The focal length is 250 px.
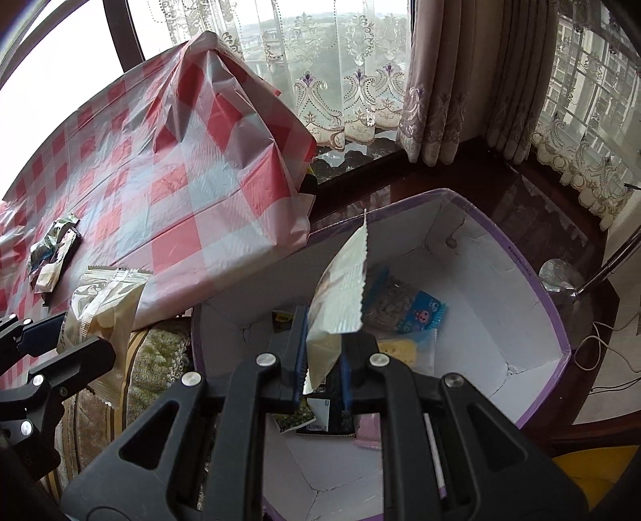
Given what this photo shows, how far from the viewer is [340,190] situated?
1081mm

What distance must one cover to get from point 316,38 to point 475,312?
92.3 centimetres

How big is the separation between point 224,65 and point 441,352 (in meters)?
0.45

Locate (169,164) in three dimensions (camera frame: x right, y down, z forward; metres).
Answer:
(-0.225, -0.123, 0.290)

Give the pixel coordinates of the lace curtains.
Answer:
(341, 80)

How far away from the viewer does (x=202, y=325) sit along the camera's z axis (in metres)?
0.20

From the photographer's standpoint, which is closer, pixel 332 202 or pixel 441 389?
pixel 441 389

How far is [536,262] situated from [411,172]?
83.9 centimetres

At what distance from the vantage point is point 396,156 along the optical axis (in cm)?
108.5

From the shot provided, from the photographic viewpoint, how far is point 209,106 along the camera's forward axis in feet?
0.80

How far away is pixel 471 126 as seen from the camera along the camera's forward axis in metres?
1.10

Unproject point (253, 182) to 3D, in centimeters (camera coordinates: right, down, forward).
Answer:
(-6.9, -6.5, 22.5)

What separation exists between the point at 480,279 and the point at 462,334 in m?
0.07

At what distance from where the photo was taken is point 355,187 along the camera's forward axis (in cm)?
111.8

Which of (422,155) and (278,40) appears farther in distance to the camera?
(422,155)

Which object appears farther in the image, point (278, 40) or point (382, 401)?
point (278, 40)

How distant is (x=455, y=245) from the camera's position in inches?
11.48

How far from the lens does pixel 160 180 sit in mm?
273
